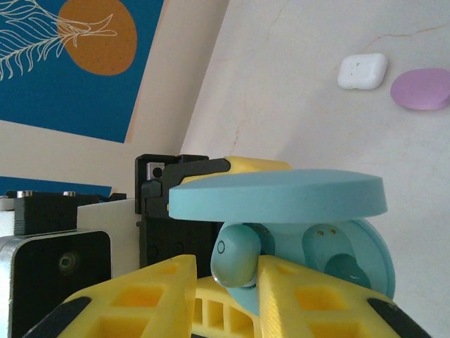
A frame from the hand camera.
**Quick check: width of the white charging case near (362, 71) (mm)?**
I'd estimate 56mm.

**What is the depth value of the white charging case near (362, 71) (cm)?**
34.9cm from the camera.

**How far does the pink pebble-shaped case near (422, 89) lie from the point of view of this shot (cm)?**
Around 29.0cm.

